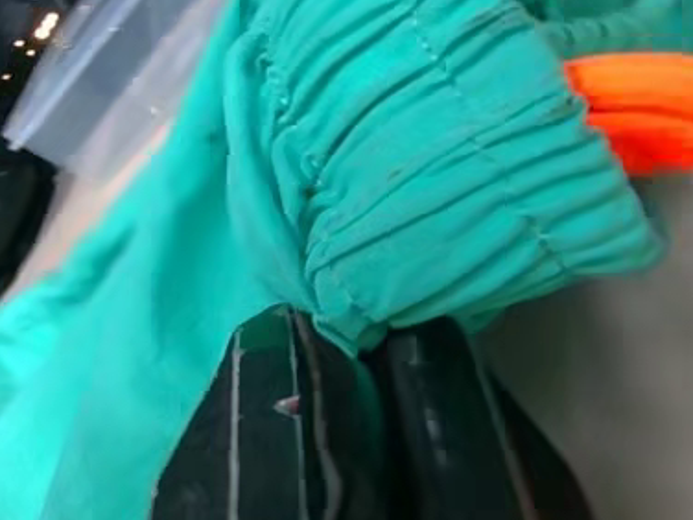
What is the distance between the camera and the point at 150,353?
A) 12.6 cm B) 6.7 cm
A
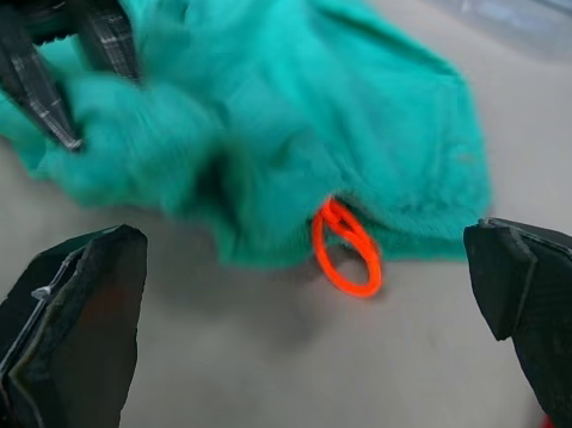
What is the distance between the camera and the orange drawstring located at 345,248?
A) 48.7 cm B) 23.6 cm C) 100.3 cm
B
